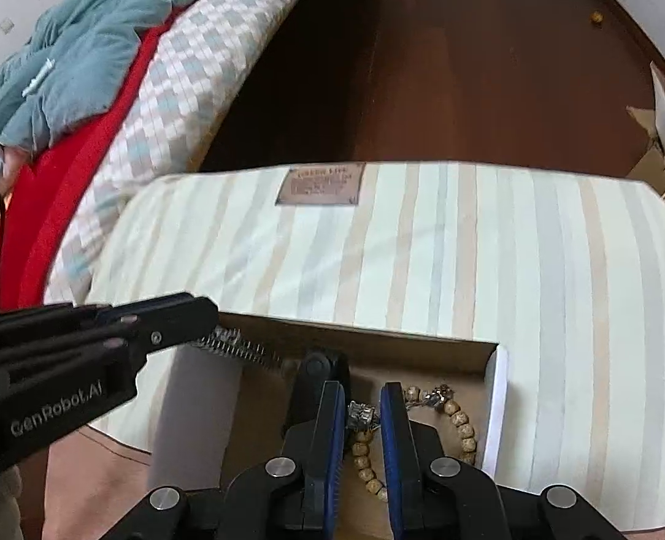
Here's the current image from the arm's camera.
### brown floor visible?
yes

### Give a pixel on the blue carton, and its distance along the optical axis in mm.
no blue carton visible

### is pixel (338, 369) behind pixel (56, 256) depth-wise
no

